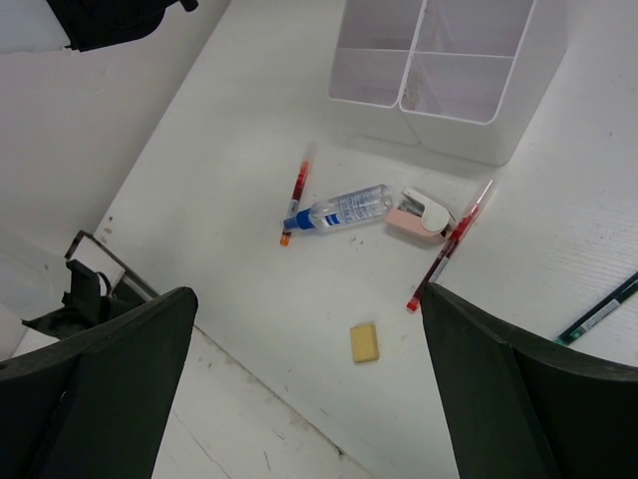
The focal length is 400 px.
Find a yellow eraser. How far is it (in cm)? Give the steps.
Position in the image: (364, 342)
Edge pixels: (361, 325), (366, 362)
Size in pixels = sqrt((366 - 361)**2 + (362 - 325)**2) = 37 px
Actual size ~ 3.5 cm
Distance = focal length * actual size / size in pixels = 400 * 3.5 / 37 = 37.8 cm
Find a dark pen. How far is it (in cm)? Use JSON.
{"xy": [603, 311], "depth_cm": 28.3}
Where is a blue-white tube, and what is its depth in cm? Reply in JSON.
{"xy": [344, 211], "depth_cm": 41.5}
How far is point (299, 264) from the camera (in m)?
0.454
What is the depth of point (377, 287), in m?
0.392
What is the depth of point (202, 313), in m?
0.511
